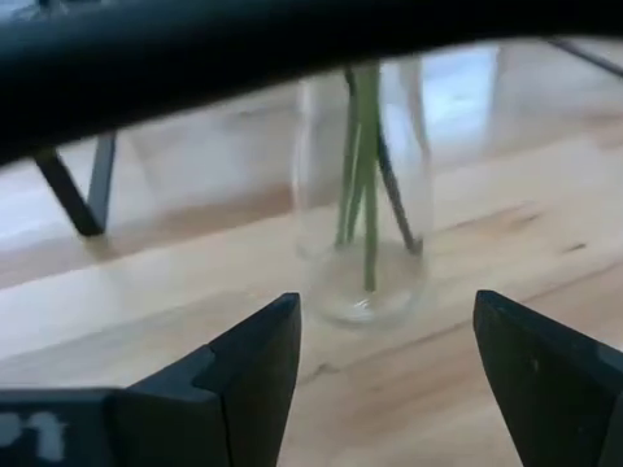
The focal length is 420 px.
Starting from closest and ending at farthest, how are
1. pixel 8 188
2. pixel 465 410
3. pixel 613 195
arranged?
pixel 465 410 → pixel 613 195 → pixel 8 188

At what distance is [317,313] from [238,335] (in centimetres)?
10.6

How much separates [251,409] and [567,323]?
0.495 feet

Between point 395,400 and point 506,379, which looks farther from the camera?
point 395,400

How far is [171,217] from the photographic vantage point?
9.62 inches

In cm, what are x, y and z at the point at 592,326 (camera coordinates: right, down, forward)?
(11.7, 3.9, 16.3)

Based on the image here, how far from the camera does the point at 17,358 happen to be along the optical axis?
186mm

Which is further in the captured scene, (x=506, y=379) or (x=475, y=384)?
(x=475, y=384)

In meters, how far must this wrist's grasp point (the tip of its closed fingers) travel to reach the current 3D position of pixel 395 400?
0.062

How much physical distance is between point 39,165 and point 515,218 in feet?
0.777

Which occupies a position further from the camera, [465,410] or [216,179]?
[216,179]

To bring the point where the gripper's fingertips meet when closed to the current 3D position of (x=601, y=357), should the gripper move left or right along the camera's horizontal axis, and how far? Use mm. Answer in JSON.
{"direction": "right", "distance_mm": 27}

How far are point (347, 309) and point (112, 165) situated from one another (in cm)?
19.7

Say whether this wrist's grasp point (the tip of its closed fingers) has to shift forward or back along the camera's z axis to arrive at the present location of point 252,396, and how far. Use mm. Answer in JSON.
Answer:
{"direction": "back", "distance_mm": 37}

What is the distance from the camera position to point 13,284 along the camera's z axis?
21.9cm

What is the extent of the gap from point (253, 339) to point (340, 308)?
11.1 cm

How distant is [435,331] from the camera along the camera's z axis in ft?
0.560

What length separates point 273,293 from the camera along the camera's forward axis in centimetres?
19.6

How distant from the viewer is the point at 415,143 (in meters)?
0.276

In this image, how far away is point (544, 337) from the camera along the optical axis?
7.3 centimetres

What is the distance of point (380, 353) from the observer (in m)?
0.167

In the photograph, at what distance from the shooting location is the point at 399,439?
0.142m

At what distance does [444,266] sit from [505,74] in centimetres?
23.0

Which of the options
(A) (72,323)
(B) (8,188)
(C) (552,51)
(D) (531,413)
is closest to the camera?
(D) (531,413)

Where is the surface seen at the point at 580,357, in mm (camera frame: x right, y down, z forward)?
(44, 21, 65)

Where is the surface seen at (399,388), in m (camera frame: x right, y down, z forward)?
(0.033, 0.058, 0.155)

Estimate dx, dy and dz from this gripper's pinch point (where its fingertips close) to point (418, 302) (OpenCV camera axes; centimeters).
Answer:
(2.6, 1.1, 7.4)
